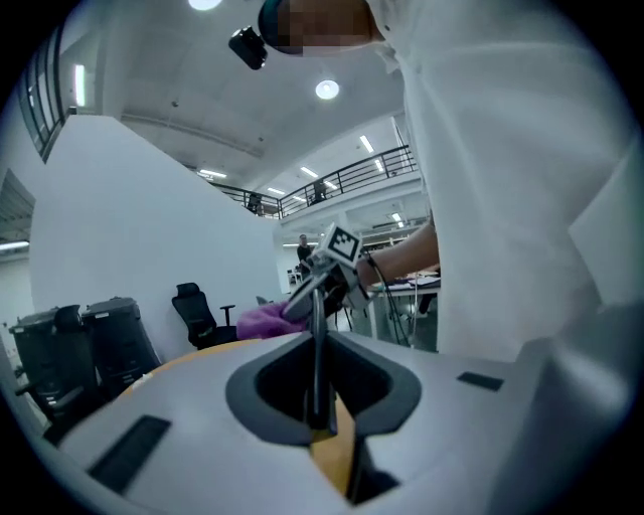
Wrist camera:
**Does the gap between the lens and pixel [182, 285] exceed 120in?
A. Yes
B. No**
B. No

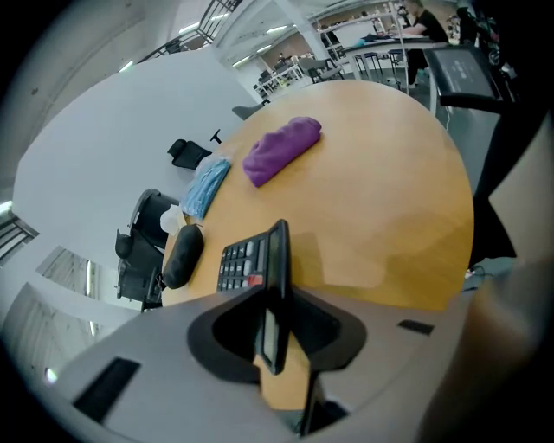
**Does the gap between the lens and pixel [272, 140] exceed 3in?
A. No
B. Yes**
B. Yes

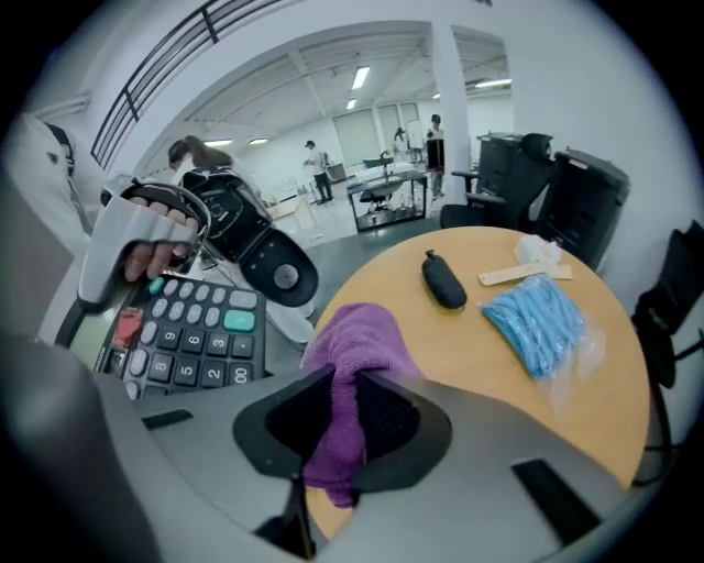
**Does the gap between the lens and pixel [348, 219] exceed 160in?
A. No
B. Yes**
A. No

